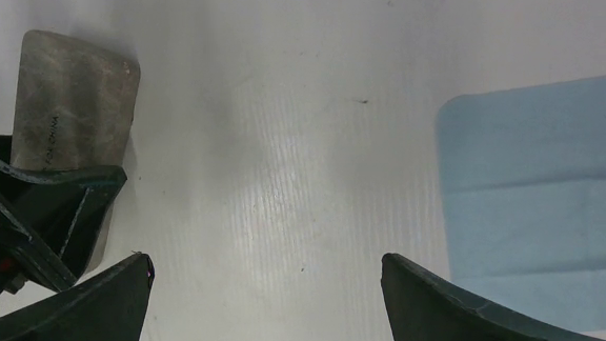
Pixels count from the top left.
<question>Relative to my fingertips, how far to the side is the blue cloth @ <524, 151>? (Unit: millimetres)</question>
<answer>About 132 millimetres right, I think.</answer>
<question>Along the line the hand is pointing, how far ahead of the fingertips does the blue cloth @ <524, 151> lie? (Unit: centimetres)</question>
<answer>Around 7.5 centimetres to go.</answer>
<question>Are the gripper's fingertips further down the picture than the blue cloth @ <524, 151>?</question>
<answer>Yes.</answer>
